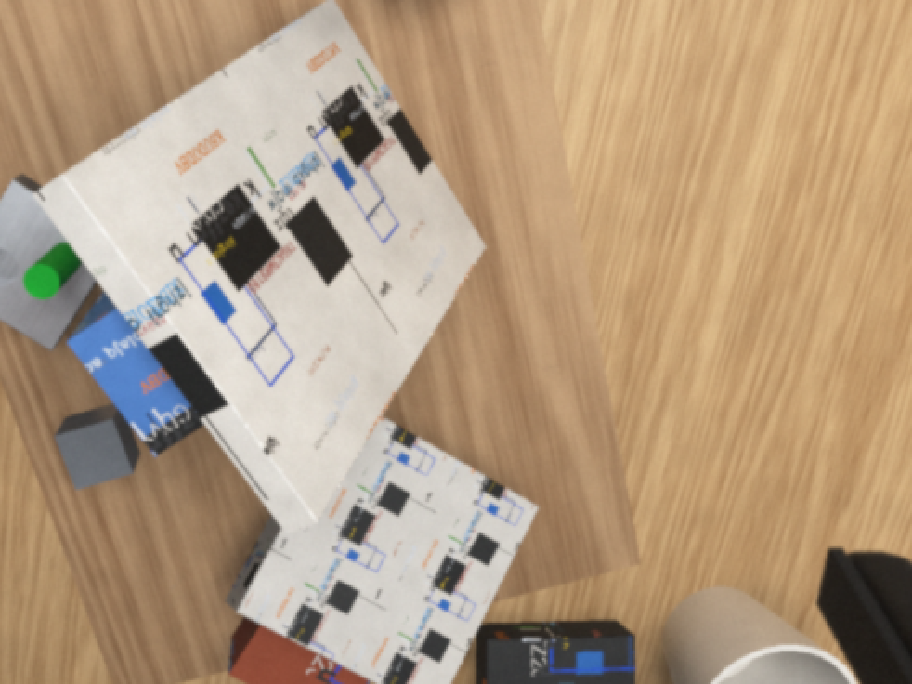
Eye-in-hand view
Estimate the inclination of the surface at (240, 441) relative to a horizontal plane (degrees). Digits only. 28
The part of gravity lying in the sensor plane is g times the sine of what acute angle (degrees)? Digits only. 17
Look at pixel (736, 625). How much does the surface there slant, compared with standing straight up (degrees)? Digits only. 8
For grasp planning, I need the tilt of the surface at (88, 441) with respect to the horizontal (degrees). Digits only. 0
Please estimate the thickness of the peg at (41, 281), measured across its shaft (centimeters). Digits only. 1.5
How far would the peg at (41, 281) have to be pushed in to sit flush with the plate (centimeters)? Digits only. 5.5
